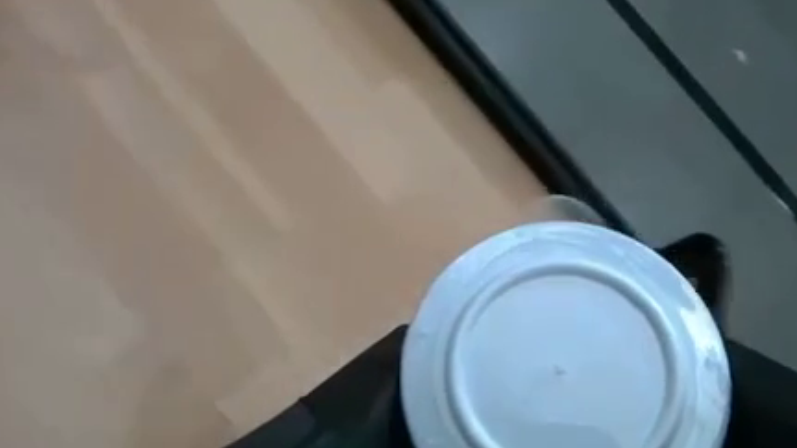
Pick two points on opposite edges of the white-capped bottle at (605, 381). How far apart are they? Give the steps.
Physical size ≈ 4.6 cm
Opposite edges: (404, 404), (729, 368)
Size in the image = √((729 − 404)² + (404 − 368)²) = 327 px
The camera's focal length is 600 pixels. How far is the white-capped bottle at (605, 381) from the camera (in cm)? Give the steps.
Distance = focal length × physical size / size in the image = 600 × 4.6 / 327 = 8.4 cm
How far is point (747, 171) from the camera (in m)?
1.981
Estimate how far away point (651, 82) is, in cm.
192.3
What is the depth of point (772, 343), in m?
1.802
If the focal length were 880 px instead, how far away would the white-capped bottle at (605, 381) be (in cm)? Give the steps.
Distance = focal length × physical size / size in the image = 880 × 4.6 / 327 = 12.4 cm
